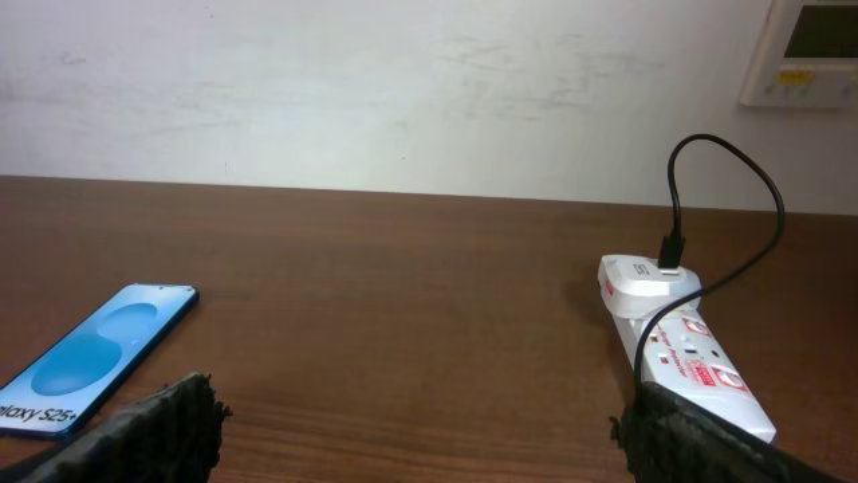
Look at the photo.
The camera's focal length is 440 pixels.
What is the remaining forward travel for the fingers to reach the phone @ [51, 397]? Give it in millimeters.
149

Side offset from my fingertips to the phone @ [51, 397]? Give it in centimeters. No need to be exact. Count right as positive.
-26

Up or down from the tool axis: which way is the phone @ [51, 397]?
down

